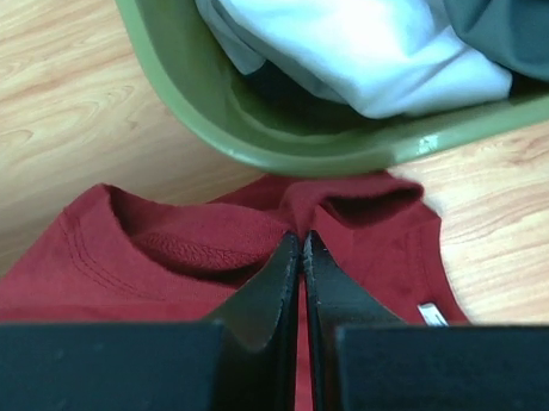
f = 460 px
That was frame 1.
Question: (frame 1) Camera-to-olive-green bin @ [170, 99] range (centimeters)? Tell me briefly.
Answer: About 17.9 centimetres from the camera.

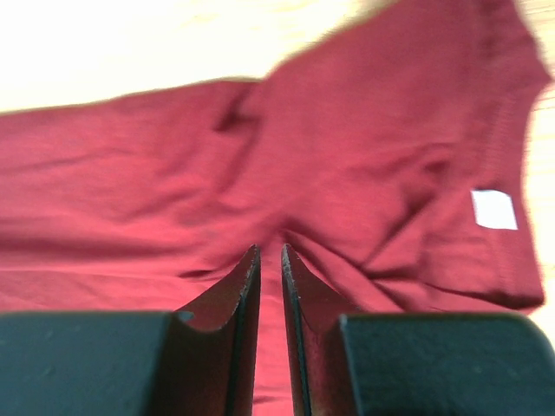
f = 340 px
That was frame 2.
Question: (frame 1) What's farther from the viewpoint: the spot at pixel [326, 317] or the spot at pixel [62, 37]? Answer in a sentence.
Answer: It would be the spot at pixel [62, 37].

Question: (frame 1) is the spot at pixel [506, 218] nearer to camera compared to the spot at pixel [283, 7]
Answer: no

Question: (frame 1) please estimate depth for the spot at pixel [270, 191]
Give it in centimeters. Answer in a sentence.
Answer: The depth is 33.7 centimetres.

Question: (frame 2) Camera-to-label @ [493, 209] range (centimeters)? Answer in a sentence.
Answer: It's about 21.8 centimetres away.

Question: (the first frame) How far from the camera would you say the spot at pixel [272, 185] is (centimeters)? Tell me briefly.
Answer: 33.8 centimetres.

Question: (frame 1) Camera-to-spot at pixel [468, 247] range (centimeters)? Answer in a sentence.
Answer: The camera is 33.4 centimetres from the spot at pixel [468, 247].

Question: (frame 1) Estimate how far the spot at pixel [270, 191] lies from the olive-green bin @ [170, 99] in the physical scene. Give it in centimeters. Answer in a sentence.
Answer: The distance is about 16.6 centimetres.

